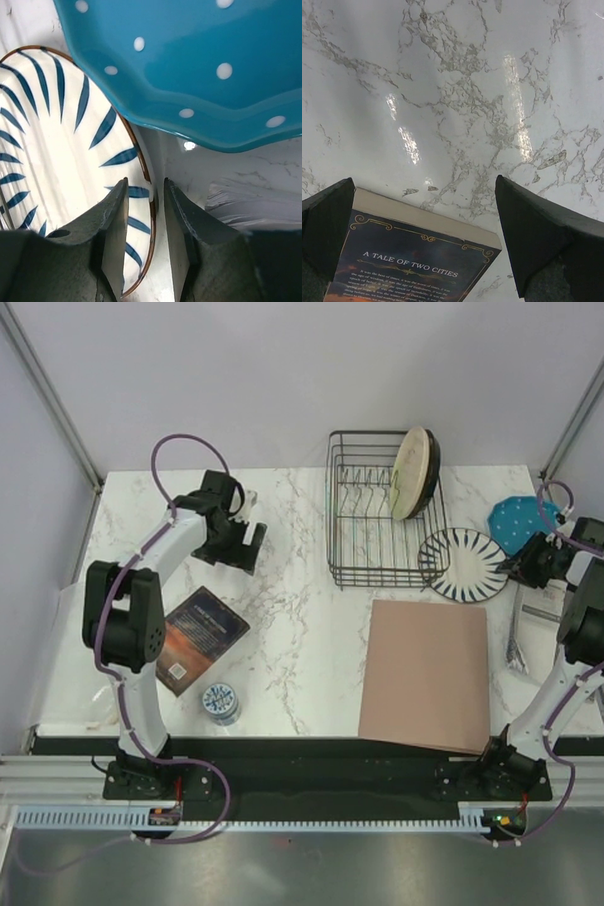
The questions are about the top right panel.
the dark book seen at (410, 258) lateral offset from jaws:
Left: 1.3 centimetres.
